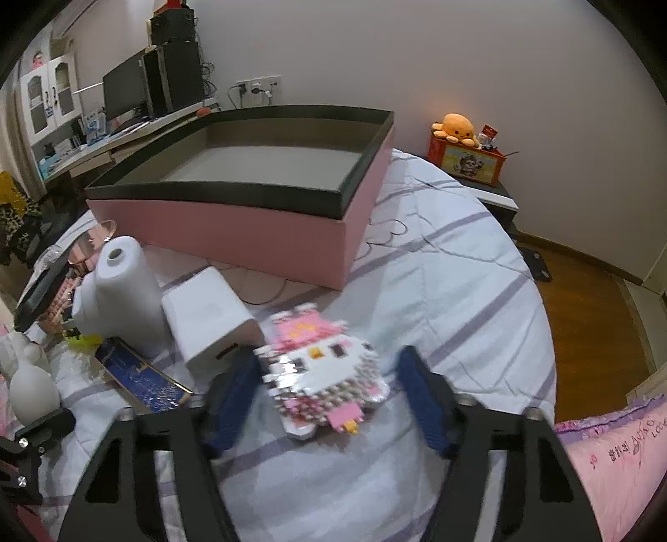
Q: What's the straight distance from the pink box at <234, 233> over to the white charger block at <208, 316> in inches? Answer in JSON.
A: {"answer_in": 2.0}
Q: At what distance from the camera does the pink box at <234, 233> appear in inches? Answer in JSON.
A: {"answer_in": 5.3}
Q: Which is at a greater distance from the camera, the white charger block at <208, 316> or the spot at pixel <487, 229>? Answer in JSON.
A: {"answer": "spot at pixel <487, 229>"}
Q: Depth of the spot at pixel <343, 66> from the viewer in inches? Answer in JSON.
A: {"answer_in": 32.7}
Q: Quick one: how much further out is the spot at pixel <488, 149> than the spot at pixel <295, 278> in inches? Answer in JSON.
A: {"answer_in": 28.0}
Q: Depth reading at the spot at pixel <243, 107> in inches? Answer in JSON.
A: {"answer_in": 40.2}
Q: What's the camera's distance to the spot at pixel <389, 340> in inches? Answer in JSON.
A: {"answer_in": 4.6}
